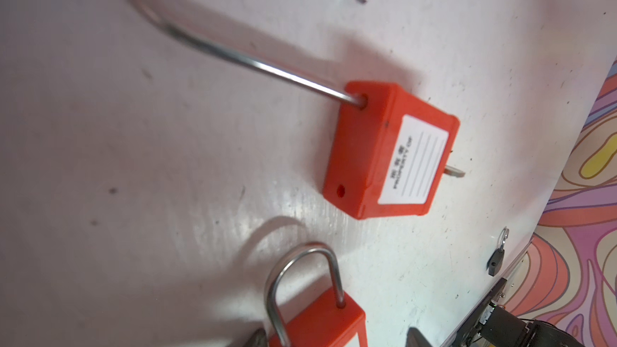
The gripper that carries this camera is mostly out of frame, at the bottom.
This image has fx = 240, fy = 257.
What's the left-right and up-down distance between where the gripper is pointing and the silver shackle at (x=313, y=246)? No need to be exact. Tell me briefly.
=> Move the gripper 8mm to the left and 33mm up.
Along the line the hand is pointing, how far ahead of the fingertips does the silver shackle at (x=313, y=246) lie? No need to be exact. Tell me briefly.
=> Around 17mm forward.
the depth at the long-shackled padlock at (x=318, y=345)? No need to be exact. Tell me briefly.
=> About 97mm.
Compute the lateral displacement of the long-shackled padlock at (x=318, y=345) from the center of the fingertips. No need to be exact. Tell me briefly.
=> 6mm to the left, roughly.
